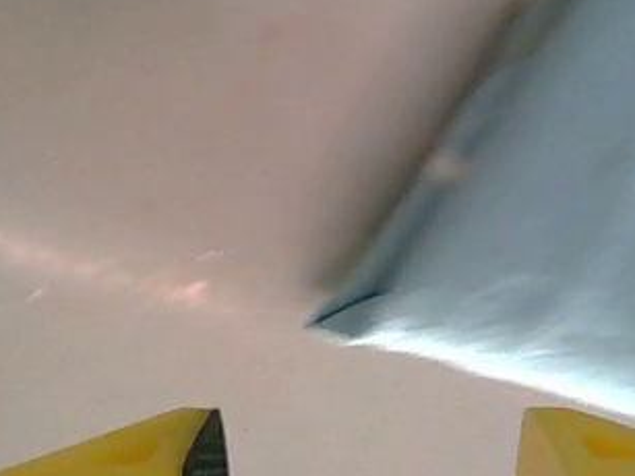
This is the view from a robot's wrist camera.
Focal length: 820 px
What's the z-distance of point <383, 32> from the camera, in millimeters? A rough figure will do. Leave out the unit. 139
How far are point <383, 32> and point <311, 63> from each other, in millimeters? A rough figure will do. Leave out the unit. 14
Is point <414, 392> at a shallower depth than point <617, 174>? no
I want to know how far point <17, 259> is from point <195, 25>. In millimeters, please. A rough figure will do. Leave out the unit. 49
what depth is point <17, 259> at
In millimeters, please. A rough figure will do. Leave out the unit. 138
Please report the distance between the lens and point <195, 255>. In millimeters, please. A rough figure will do. Leave out the unit. 152
